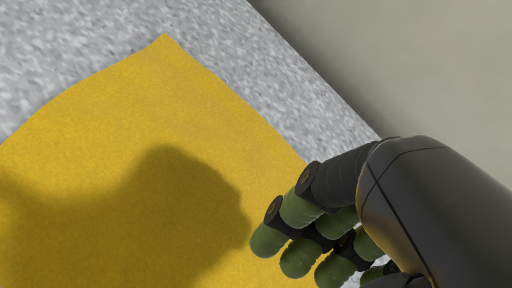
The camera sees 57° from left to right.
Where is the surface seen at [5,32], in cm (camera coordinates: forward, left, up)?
(31.7, 16.7, 7.4)

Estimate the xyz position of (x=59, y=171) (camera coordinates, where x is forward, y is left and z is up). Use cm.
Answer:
(28.6, 11.8, -1.7)

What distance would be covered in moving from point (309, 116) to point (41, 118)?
0.780ft

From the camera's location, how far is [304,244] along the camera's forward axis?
0.675 feet

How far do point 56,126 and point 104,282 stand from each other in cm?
10.2

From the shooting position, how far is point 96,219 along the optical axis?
285 millimetres

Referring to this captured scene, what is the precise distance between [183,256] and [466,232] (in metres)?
0.24

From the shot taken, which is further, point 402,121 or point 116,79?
point 402,121

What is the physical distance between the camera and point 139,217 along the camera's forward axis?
30.0cm

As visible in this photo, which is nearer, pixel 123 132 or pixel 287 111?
pixel 123 132

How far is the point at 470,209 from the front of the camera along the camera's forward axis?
0.10 m

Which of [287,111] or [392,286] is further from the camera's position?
[287,111]

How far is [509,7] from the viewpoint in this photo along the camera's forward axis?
38.9 centimetres

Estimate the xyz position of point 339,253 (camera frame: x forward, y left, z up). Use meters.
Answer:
(0.206, -0.036, -0.047)

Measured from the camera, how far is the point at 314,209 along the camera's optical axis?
0.601 ft

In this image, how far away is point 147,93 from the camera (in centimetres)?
35.1

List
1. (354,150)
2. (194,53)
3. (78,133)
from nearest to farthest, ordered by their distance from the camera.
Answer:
1. (354,150)
2. (78,133)
3. (194,53)

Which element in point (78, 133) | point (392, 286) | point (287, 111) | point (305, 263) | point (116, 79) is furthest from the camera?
point (287, 111)

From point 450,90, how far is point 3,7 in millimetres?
380

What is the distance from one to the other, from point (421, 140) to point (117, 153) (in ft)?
0.75

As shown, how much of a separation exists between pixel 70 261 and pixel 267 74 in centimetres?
24.8

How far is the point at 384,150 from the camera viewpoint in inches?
5.22

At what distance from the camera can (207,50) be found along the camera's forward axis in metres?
0.41
